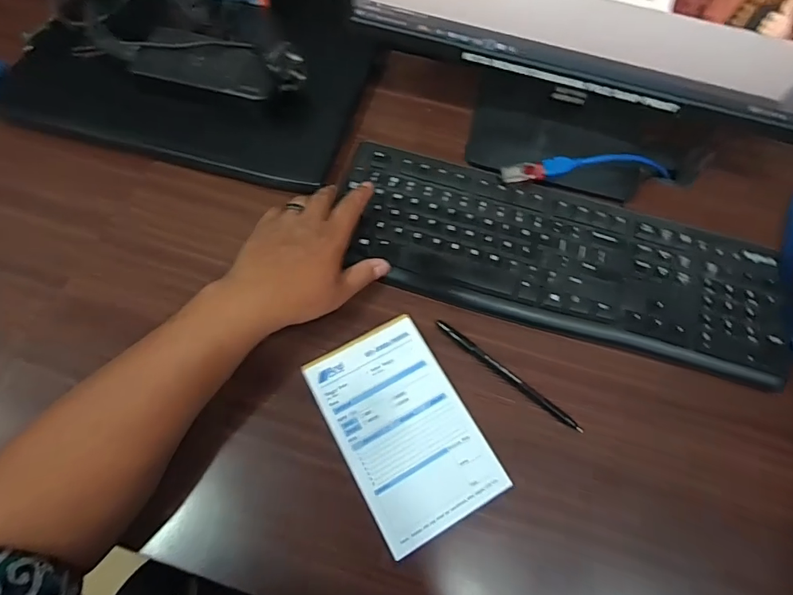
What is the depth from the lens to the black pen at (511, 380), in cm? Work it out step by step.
Edges: (435, 321), (583, 432)
True size parallel to the image plane ≈ 16.2 cm
Size in the image = sqrt((583 - 435)^2 + (432 - 321)^2) = 185 px
Focal length ≈ 460 px
Distance = focal length * true size / size in the image = 460 * 16.2 / 185 = 40.3 cm
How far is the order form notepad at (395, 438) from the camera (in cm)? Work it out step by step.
Edges: (354, 339), (452, 526)
True size parallel to the image plane ≈ 17.6 cm
Size in the image = sqrt((452 - 354)^2 + (526 - 339)^2) = 211 px
Distance = focal length * true size / size in the image = 460 * 17.6 / 211 = 38.4 cm
